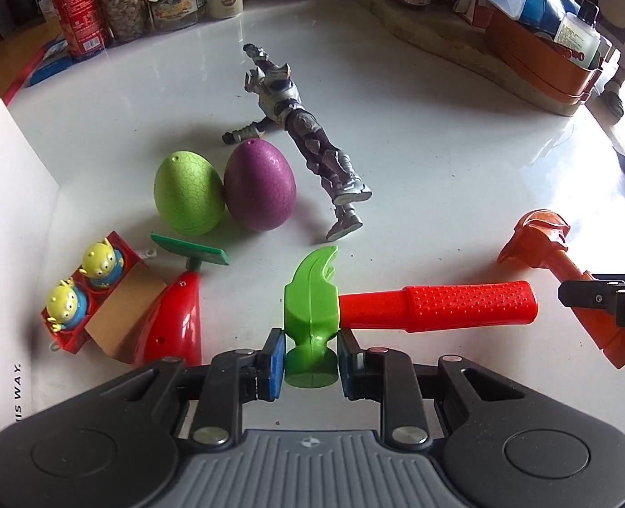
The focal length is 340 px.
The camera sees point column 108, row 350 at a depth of 17 centimetres.
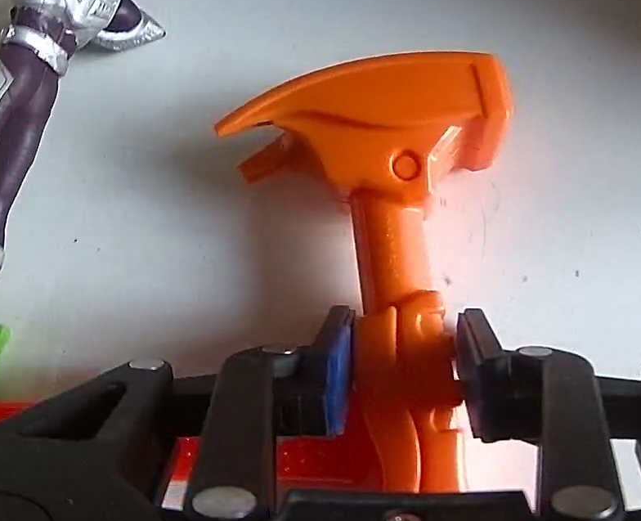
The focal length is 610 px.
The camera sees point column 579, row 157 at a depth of 18 centimetres.
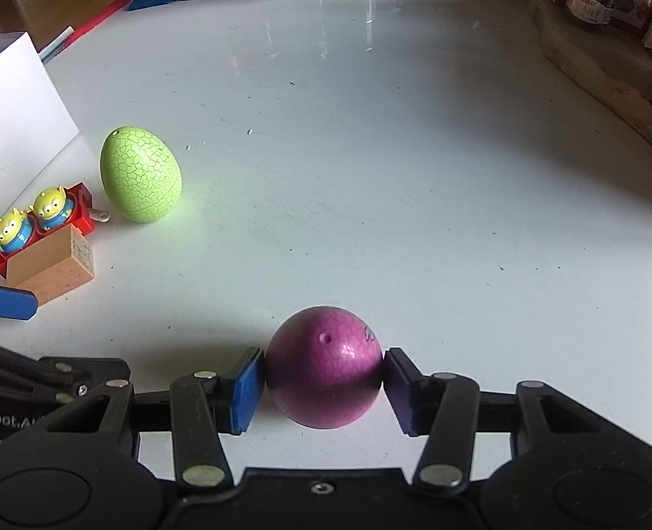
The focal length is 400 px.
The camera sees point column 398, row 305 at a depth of 21 centimetres.
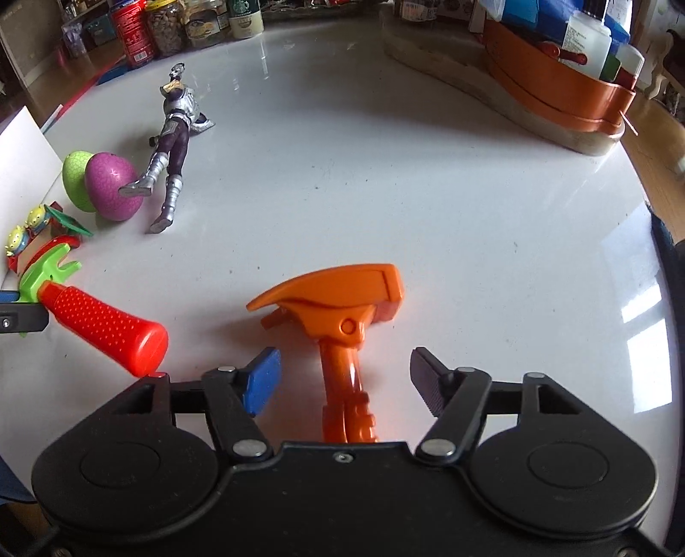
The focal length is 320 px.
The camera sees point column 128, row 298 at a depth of 19 centimetres.
